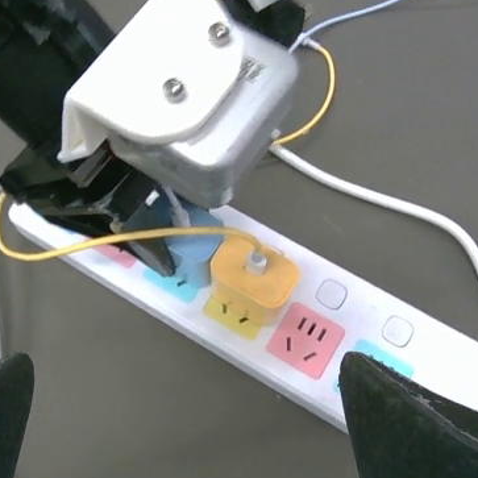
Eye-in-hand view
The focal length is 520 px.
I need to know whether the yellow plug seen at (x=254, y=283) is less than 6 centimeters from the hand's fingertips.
No.
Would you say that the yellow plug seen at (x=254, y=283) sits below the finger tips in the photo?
No.
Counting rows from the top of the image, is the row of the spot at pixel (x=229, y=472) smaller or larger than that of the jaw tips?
Larger.
